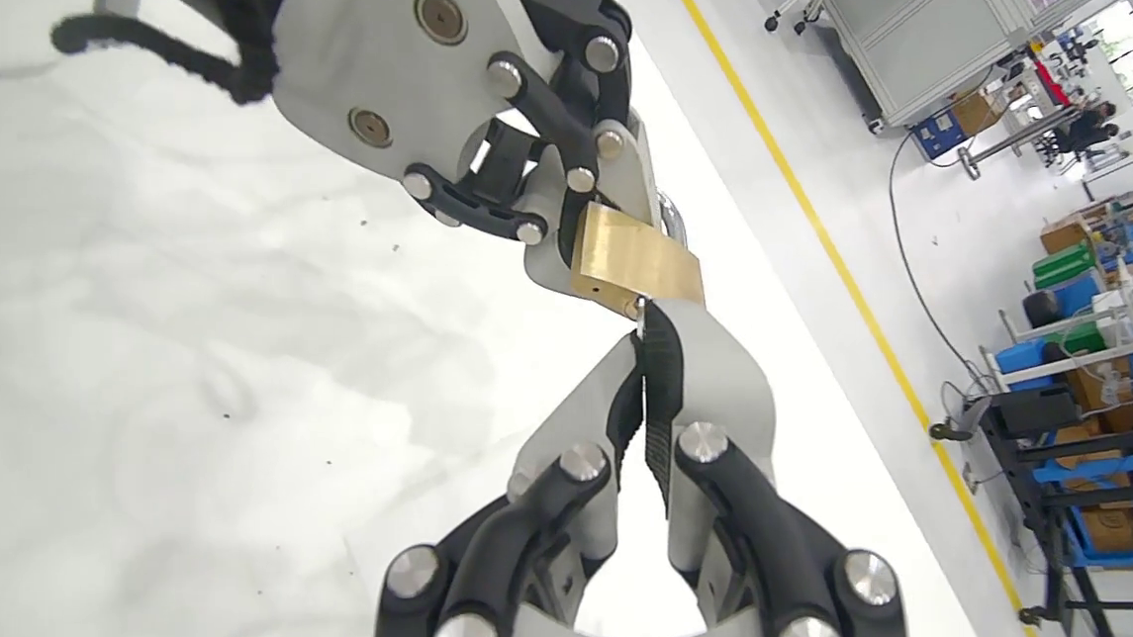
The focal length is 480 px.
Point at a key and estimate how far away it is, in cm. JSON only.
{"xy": [630, 305], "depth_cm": 14.8}
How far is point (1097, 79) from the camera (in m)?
5.291
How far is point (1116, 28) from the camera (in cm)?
497.4
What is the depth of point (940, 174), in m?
3.540
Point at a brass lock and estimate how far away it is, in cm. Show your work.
Location: (636, 266)
Edge pixels: (576, 244), (704, 297)
Size in the image = sqrt((704 - 576)^2 + (297 - 244)^2) = 139 px
True size: about 4.4 cm
Distance from the camera = focal length * true size / size in the image = 480 * 4.4 / 139 = 15.2 cm
